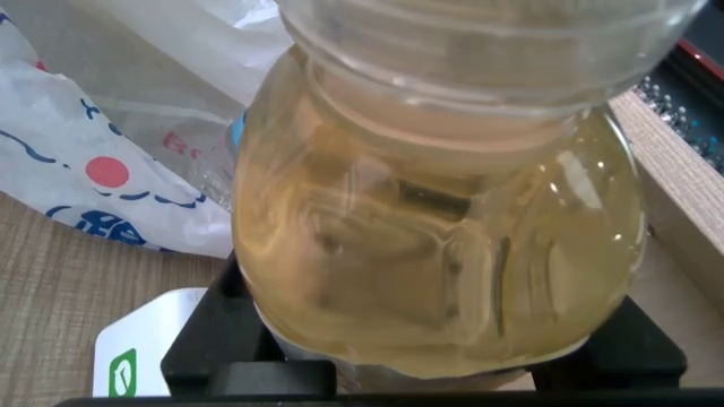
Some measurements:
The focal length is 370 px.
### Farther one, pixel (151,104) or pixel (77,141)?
pixel (151,104)

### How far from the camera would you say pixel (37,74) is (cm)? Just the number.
12.9

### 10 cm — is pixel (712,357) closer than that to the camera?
no

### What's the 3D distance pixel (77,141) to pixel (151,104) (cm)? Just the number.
13.6

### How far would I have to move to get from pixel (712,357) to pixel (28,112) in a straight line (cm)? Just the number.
37.9

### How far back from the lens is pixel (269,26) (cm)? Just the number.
31.1

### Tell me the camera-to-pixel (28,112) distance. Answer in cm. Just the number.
12.7

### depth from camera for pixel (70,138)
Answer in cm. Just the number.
13.5

